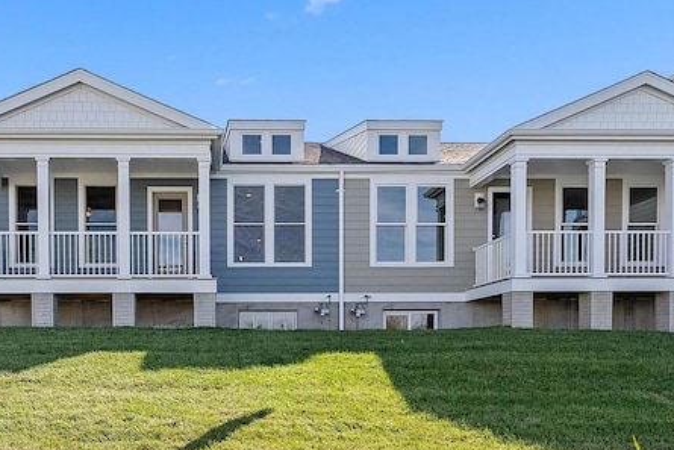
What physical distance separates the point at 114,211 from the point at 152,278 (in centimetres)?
262

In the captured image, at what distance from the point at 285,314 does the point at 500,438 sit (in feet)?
27.4

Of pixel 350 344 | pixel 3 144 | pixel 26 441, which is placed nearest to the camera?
pixel 26 441

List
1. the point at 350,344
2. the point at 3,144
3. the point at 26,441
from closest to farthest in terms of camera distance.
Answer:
the point at 26,441
the point at 350,344
the point at 3,144

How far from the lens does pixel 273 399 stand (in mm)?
6837

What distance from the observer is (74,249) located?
13.3 meters

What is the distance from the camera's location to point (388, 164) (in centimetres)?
1418

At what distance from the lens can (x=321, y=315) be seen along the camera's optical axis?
13.7 m

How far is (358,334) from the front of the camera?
1051 centimetres

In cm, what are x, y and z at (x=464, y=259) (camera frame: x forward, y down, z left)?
(1377, 67, -243)

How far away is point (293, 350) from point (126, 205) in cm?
463

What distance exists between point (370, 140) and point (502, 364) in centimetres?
732

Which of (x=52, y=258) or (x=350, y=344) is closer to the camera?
(x=350, y=344)

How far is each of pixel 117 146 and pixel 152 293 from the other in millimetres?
2519

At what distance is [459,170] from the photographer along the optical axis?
1379 cm

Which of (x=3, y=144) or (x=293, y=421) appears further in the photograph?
(x=3, y=144)

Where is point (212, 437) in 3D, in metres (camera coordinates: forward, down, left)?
(5.82, 1.72, 1.01)

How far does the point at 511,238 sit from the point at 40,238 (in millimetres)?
7825

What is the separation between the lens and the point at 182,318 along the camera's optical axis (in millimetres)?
13290

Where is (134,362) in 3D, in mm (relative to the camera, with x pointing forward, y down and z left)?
(8286, 1585, 2331)

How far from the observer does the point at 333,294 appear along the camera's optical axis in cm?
1366

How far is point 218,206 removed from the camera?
13.7m

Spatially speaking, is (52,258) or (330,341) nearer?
(330,341)
